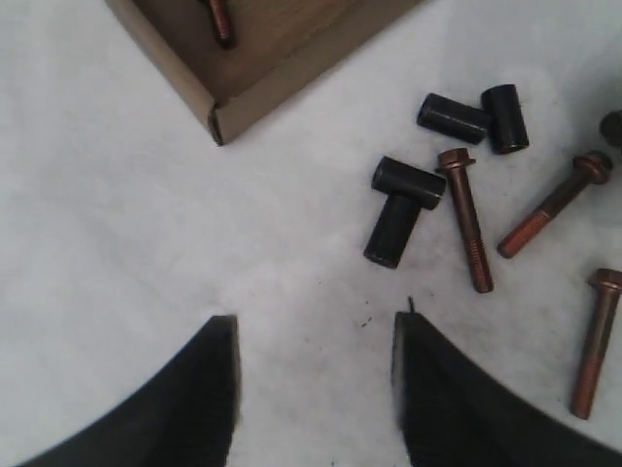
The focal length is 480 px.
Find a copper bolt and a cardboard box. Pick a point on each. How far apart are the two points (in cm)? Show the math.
Copper bolt: at (454, 161), depth: about 21.8 cm
Cardboard box: at (290, 39), depth: about 22.2 cm
Difference in the image plane: about 9.4 cm
Depth difference = 22.2 - 21.8 = 0.4 cm
Total distance = sqrt(difference in the image plane^2 + depth difference^2) = sqrt(9.4^2 + 0.4^2) = 9.4 cm
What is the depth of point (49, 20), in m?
0.216
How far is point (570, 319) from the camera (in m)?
0.227
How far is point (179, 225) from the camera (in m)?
0.212
